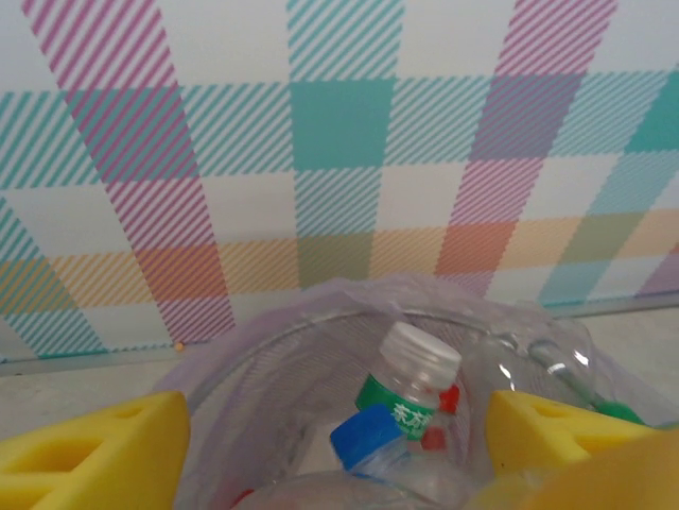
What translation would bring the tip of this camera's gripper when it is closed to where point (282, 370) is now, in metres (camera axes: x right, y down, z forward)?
(-0.033, 0.037, 0.171)

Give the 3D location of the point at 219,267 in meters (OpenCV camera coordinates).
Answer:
(-0.131, 0.012, 0.476)

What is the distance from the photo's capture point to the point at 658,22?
34.3 cm

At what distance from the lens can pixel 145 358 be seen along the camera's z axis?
0.55m

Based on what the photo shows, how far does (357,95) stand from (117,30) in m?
0.18

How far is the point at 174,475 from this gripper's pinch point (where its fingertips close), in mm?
36

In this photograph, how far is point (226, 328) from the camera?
56.1 centimetres

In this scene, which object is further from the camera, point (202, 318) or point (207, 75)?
point (202, 318)

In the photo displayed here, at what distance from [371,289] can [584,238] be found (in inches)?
16.05

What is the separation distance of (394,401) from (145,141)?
294 millimetres

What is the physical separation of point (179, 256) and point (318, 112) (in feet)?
0.73

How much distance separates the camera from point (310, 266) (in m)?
0.50

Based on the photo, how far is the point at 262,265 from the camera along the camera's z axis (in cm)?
48.3

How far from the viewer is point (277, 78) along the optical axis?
0.33 m

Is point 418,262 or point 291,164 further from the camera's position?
point 418,262

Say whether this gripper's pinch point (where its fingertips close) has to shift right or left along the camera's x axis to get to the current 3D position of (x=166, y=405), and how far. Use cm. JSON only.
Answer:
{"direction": "left", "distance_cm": 3.4}

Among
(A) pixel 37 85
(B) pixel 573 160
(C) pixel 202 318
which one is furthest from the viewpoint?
(C) pixel 202 318

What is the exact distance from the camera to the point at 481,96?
1.209 feet

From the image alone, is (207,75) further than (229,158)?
No

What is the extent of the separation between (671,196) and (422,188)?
323mm

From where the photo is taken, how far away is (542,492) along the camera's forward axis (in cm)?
7.0

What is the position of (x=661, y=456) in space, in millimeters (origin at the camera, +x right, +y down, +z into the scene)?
(49, 30, 61)

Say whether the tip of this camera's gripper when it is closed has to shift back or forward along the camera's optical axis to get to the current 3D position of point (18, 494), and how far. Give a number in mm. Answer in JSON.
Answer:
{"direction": "back", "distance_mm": 36}

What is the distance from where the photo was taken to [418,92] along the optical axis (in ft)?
1.18

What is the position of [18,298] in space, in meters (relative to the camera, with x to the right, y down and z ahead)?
(-0.355, 0.047, 0.464)

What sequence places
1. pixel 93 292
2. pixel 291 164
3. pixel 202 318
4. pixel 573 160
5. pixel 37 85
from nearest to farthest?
pixel 37 85 < pixel 291 164 < pixel 573 160 < pixel 93 292 < pixel 202 318

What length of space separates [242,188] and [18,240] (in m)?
0.23
